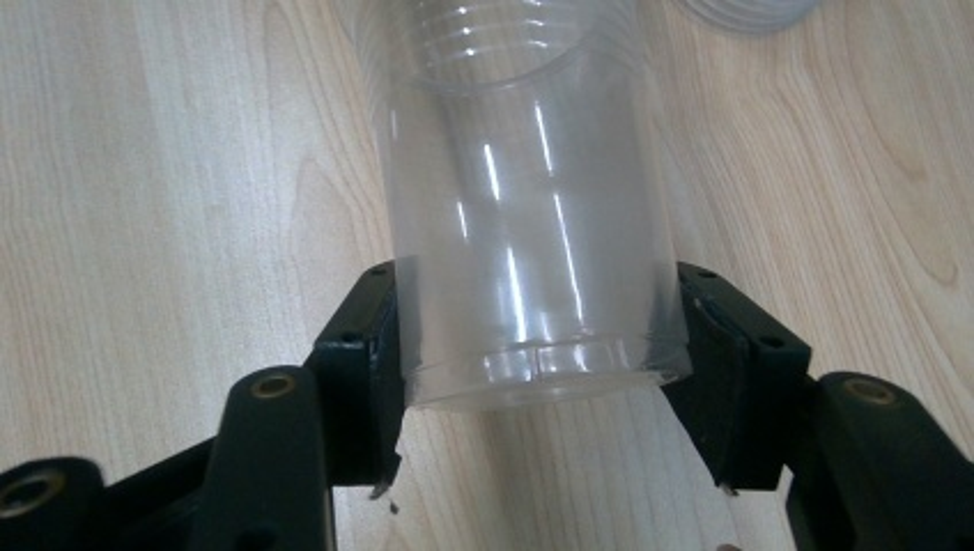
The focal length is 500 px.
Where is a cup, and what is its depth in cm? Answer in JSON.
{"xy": [518, 141], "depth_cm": 7.8}
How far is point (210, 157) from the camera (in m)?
0.167
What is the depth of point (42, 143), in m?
0.162
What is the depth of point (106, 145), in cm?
16.4
